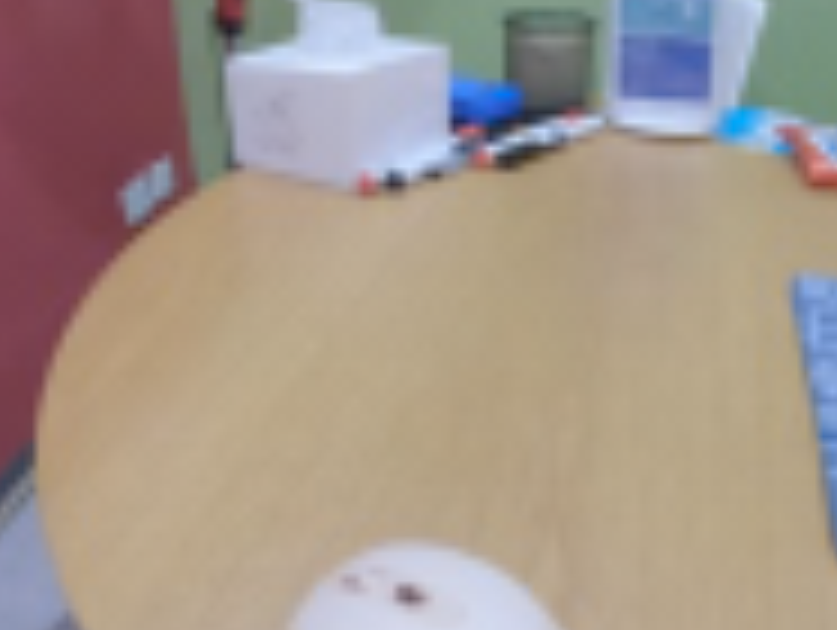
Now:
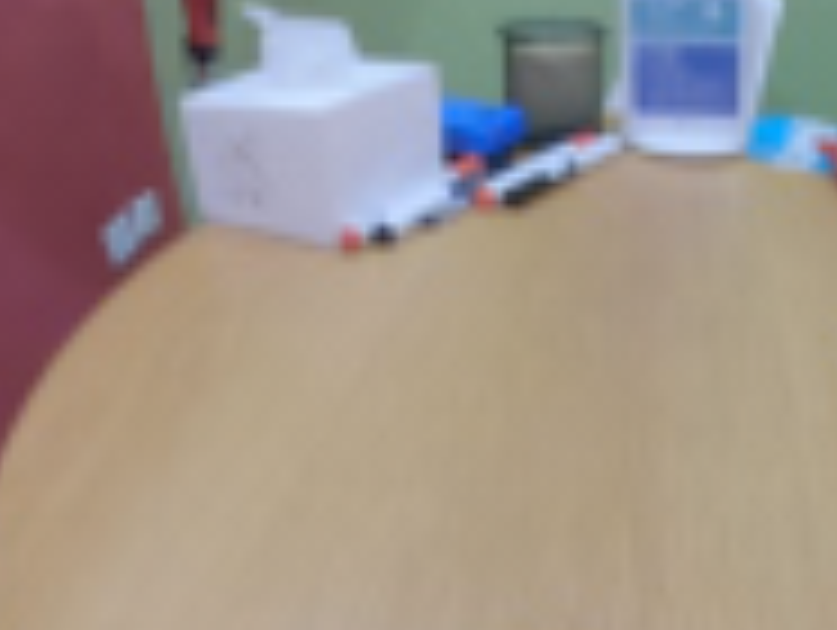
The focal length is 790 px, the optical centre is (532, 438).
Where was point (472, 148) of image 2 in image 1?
[474, 118]
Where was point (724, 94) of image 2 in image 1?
[698, 84]
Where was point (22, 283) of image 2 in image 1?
[43, 234]
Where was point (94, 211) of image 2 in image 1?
[114, 173]
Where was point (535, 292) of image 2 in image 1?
[520, 231]
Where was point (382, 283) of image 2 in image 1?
[391, 219]
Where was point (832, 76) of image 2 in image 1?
[817, 79]
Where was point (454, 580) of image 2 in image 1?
[440, 420]
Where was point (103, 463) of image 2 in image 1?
[157, 338]
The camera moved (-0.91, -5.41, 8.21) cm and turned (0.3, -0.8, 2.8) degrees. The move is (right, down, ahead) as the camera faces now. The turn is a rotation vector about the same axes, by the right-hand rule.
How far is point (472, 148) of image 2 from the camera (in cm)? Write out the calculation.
In image 1: (474, 118)
Lens distortion: too large to triangulate
Depth ≈ 55.6 cm
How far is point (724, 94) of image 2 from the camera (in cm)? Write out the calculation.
In image 1: (698, 84)
Lens distortion: too large to triangulate
Depth ≈ 56.8 cm
